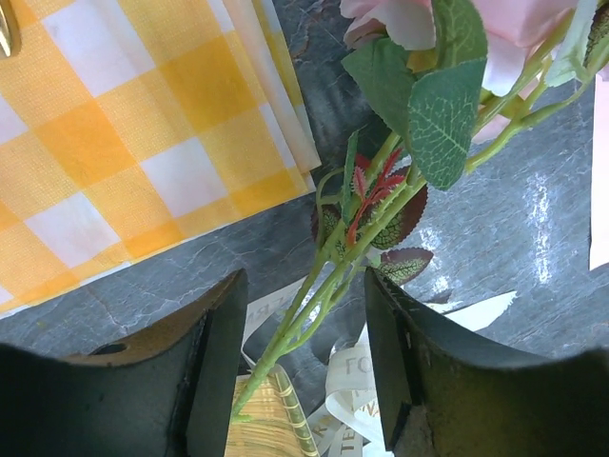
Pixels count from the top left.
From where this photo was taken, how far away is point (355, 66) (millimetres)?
Approx. 126 millimetres
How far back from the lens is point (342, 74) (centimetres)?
Approx. 14.5 centimetres
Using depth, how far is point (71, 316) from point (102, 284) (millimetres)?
Approx. 27 millimetres
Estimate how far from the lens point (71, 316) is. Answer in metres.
Approx. 0.183 metres
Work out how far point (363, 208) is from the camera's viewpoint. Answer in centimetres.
Approx. 14.3 centimetres
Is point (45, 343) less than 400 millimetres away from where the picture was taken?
Yes
